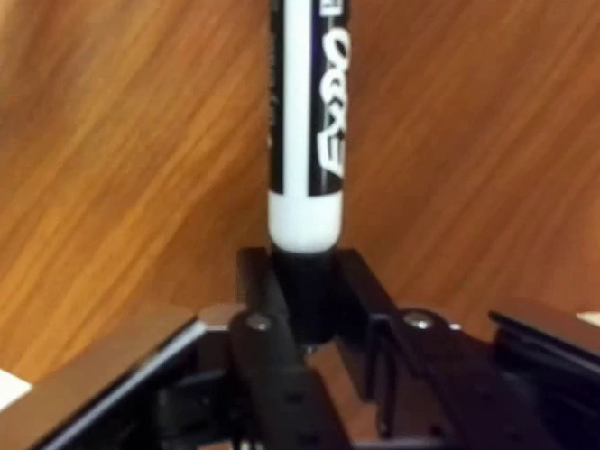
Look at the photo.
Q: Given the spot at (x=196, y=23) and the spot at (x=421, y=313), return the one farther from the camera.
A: The spot at (x=196, y=23).
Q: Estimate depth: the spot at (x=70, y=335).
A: 21 centimeters.
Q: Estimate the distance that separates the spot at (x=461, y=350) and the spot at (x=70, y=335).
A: 14 centimeters.
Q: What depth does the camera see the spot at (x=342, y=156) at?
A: 16 centimeters.
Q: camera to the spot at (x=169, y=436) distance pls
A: 12 centimeters.
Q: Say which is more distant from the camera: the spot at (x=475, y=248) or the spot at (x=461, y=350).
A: The spot at (x=475, y=248).
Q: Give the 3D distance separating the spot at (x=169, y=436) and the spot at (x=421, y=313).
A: 5 centimeters.
